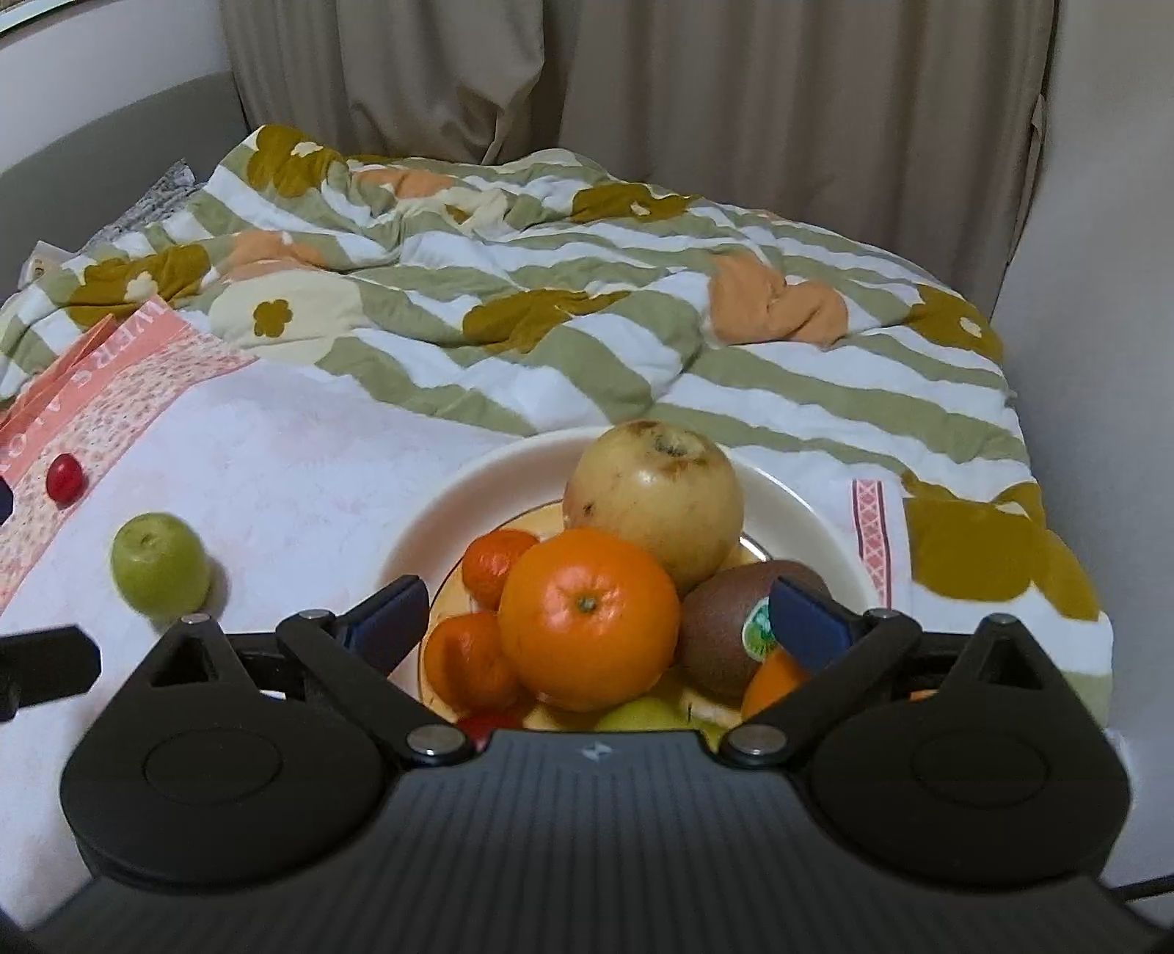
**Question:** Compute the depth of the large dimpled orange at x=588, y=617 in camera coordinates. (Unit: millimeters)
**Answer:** Around 153 mm.

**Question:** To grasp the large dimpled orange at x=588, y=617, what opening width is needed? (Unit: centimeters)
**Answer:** I'd put it at 5.6 cm.

